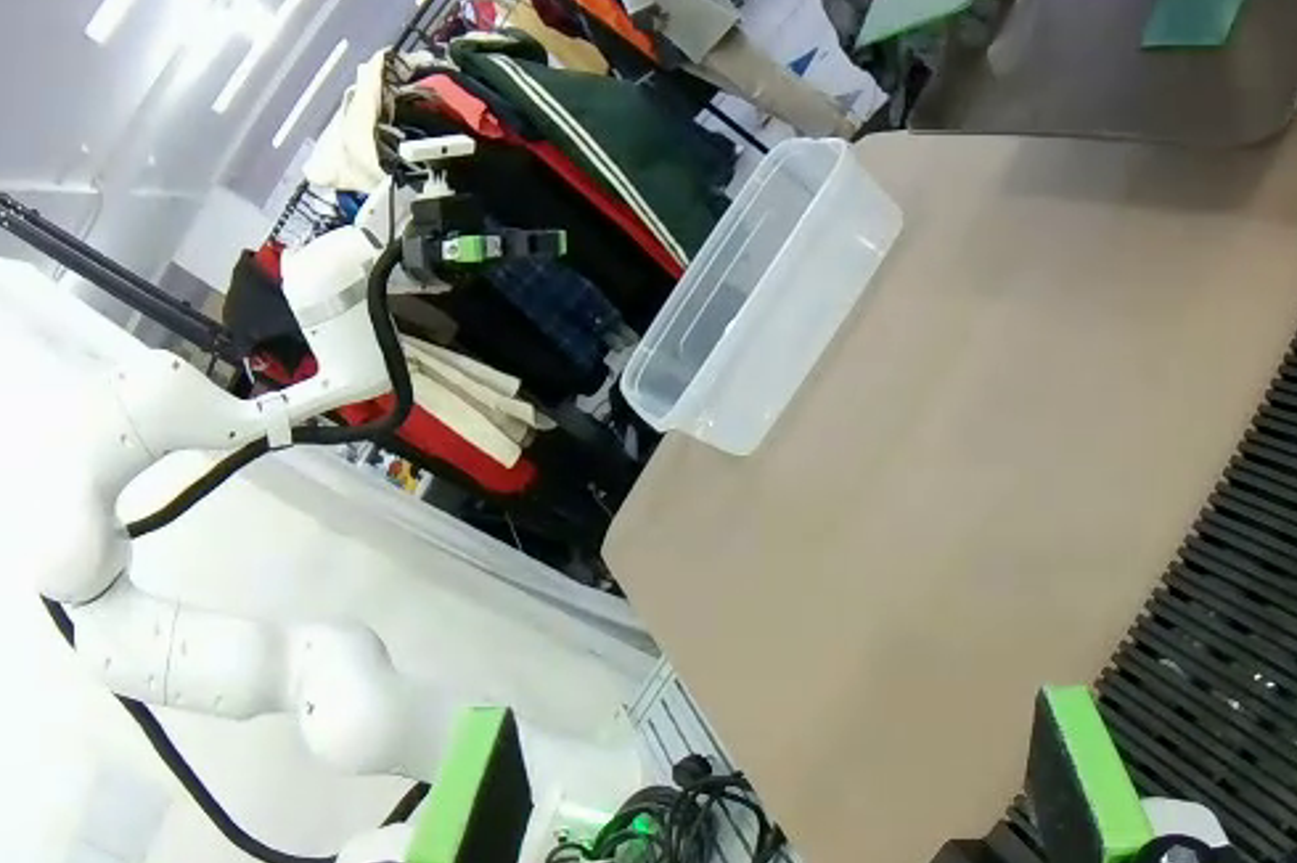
### Which of the two, the tray or the box, is further from the camera?
The box.

### What size is the box along its longest edge?
297 millimetres.

